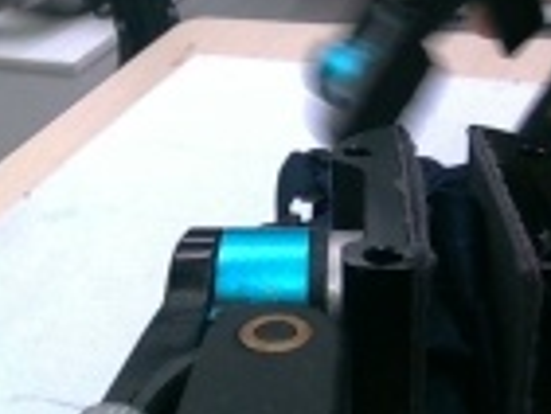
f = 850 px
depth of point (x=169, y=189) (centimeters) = 51
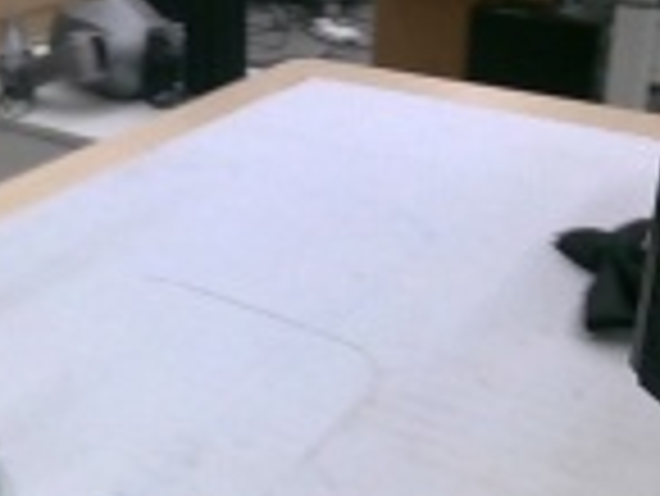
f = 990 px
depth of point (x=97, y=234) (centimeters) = 51
